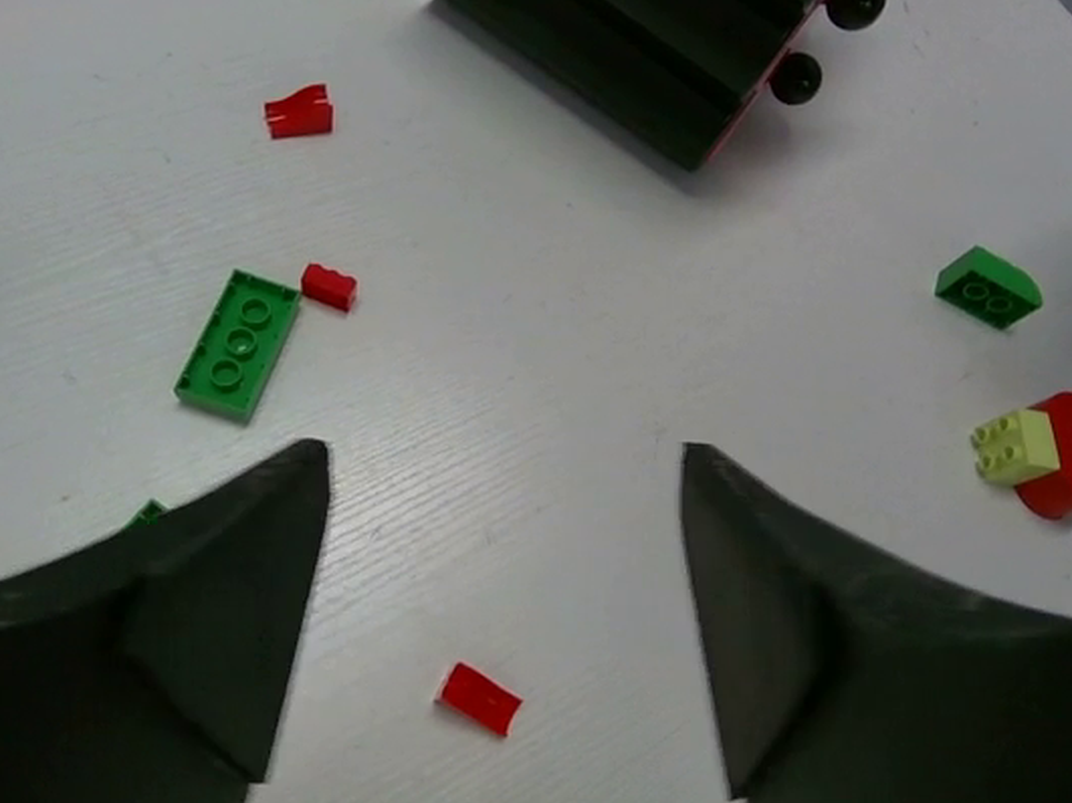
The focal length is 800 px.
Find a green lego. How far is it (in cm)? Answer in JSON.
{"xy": [982, 283], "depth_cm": 45.7}
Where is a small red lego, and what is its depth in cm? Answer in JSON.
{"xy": [471, 695], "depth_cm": 31.1}
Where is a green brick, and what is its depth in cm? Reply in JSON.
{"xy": [237, 352], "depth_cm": 34.5}
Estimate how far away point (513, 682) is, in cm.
32.8
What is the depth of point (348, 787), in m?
0.298
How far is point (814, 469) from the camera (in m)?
0.406
